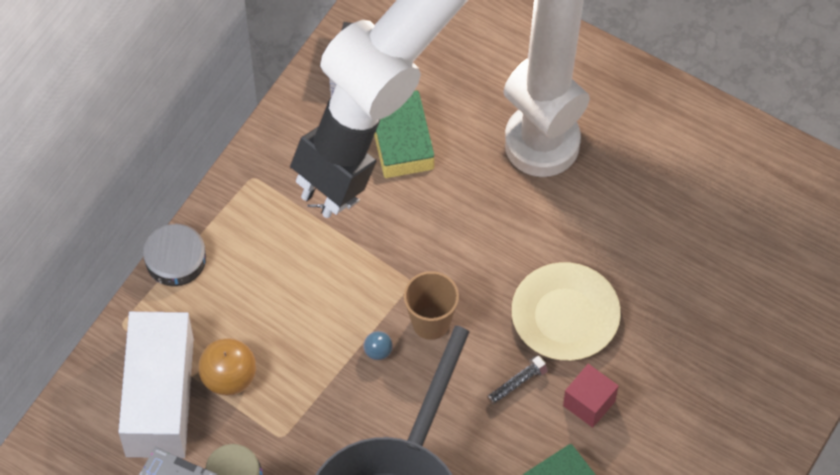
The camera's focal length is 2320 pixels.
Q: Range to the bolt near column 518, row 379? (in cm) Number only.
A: 313
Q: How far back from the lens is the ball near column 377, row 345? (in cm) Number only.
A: 313
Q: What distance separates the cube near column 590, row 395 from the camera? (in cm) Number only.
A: 308
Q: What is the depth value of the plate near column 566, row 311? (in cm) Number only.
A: 319
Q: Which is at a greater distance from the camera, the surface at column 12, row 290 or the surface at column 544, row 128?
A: surface at column 12, row 290
